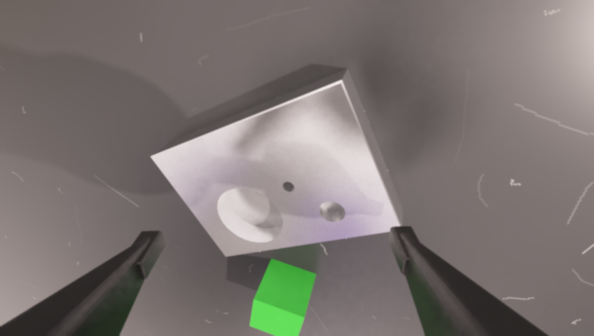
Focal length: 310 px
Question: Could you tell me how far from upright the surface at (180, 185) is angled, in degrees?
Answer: 90 degrees

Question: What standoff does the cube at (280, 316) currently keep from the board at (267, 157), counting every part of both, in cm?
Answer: 2 cm

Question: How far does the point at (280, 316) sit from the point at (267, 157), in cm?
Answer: 9 cm

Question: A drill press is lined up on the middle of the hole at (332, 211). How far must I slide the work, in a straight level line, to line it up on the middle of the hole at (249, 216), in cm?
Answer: 4 cm

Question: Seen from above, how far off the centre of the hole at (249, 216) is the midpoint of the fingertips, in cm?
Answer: 3 cm

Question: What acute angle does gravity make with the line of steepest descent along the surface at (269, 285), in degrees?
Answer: 0 degrees

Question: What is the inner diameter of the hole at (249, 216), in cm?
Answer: 3 cm

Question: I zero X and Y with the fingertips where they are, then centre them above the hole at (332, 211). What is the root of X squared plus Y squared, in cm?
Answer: 2 cm

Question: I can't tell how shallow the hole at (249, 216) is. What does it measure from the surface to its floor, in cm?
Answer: 1 cm

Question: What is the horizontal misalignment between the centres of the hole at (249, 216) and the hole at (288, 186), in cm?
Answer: 3 cm

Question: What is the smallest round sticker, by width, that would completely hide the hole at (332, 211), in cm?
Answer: 1 cm

